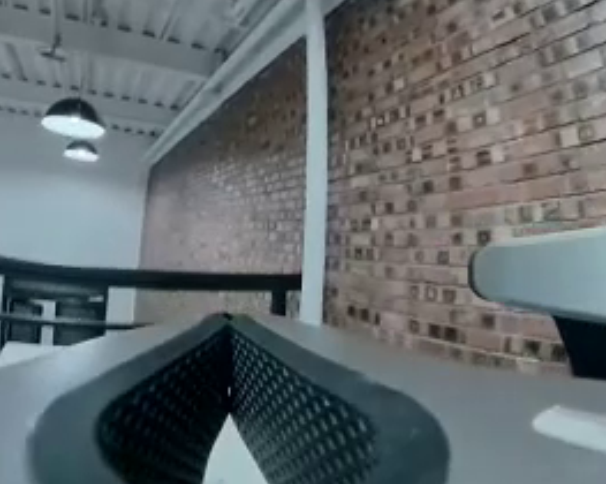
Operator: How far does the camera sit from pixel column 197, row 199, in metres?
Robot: Close to 3.379 metres.
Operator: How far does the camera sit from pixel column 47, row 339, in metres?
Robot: Close to 5.400 metres.
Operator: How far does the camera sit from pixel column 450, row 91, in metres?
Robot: Close to 1.115 metres.
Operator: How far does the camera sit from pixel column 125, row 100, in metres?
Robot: Close to 4.183 metres.
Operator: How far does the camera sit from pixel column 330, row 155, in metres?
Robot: Close to 1.669 metres.
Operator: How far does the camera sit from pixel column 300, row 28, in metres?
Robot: Close to 1.868 metres.
